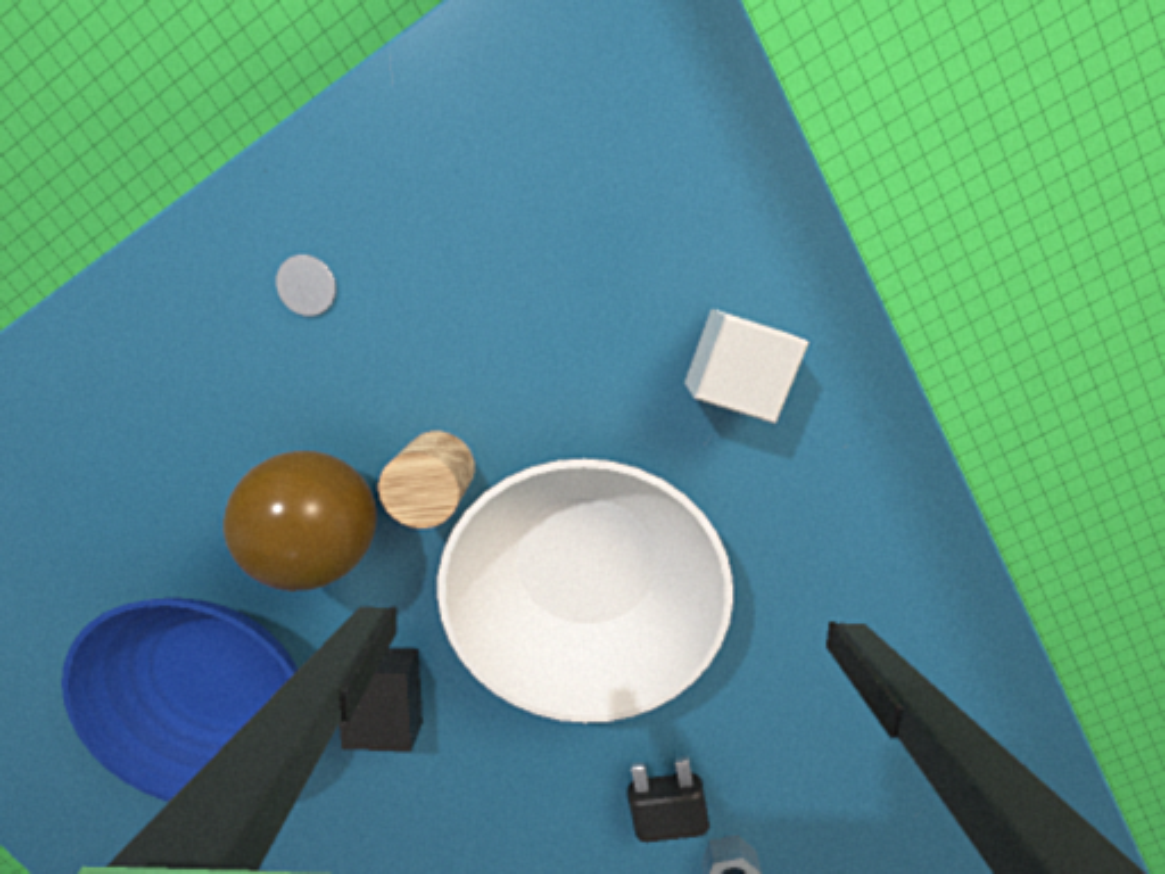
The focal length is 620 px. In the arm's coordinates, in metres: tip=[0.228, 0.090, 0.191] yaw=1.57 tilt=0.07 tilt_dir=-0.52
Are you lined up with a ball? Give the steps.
Ball: at (299, 520)
Spot straight below the gripper: (608, 466)
Gap right in the image ~ -0.112 m
Gap up in the image ~ -0.021 m
Image right, in the arm's axes = (cos(yaw), sin(yaw)) = (cos(1.57), sin(1.57)) = (0.001, 1.000)
Image up, in the arm's axes = (-sin(yaw), cos(yaw)) = (-1.000, 0.001)
Move = gap right * image right + gap up * image up = -0.112 * (0.001, 1.000) + (-0.021) * (-1.000, 0.001) = (0.021, -0.112) m
New position = tip + move = (0.228, 0.090) + (0.021, -0.112) = (0.249, -0.022) m
Distance to move = sqrt(0.021**2 + (-0.112)**2) = 0.114 m
Lined up (within 0.02 m)? 0.114 >= 0.02, so no
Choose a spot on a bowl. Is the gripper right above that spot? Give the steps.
Bowl: at (585, 590)
Spot straight below the gripper: (608, 466)
Gap right in the image ~ -0.006 m
Gap up in the image ~ -0.072 m
Image right, in the arm's axes = (cos(yaw), sin(yaw)) = (cos(1.57), sin(1.57)) = (0.001, 1.000)
Image up, in the arm's axes = (-sin(yaw), cos(yaw)) = (-1.000, 0.001)
Move = gap right * image right + gap up * image up = -0.006 * (0.001, 1.000) + (-0.072) * (-1.000, 0.001) = (0.072, -0.006) m
New position = tip + move = (0.228, 0.090) + (0.072, -0.006) = (0.300, 0.084) m
Distance to move = sqrt(0.072**2 + (-0.006)**2) = 0.072 m
Lined up (within 0.02 m)? 0.072 >= 0.02, so no
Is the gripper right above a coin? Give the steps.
Coin: at (306, 285)
Spot straight below the gripper: (608, 466)
Gap right in the image ~ -0.126 m
Gap up in the image ~ 0.060 m
Image right, in the arm's axes = (cos(yaw), sin(yaw)) = (cos(1.57), sin(1.57)) = (0.001, 1.000)
Image up, in the arm's axes = (-sin(yaw), cos(yaw)) = (-1.000, 0.001)
Move = gap right * image right + gap up * image up = -0.126 * (0.001, 1.000) + 0.060 * (-1.000, 0.001) = (-0.060, -0.126) m
New position = tip + move = (0.228, 0.090) + (-0.060, -0.126) = (0.168, -0.036) m
Distance to move = sqrt((-0.060)**2 + (-0.126)**2) = 0.140 m
Lined up (within 0.02 m)? 0.140 >= 0.02, so no
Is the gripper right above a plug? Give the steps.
Plug: at (667, 804)
Spot straight below the gripper: (608, 466)
Gap right in the image ~ 0.038 m
Gap up in the image ~ -0.179 m
Image right, in the arm's axes = (cos(yaw), sin(yaw)) = (cos(1.57), sin(1.57)) = (0.001, 1.000)
Image up, in the arm's axes = (-sin(yaw), cos(yaw)) = (-1.000, 0.001)
Move = gap right * image right + gap up * image up = 0.038 * (0.001, 1.000) + (-0.179) * (-1.000, 0.001) = (0.179, 0.038) m
New position = tip + move = (0.228, 0.090) + (0.179, 0.038) = (0.407, 0.128) m
Distance to move = sqrt(0.179**2 + 0.038**2) = 0.183 m
Lined up (within 0.02 m)? 0.183 >= 0.02, so no
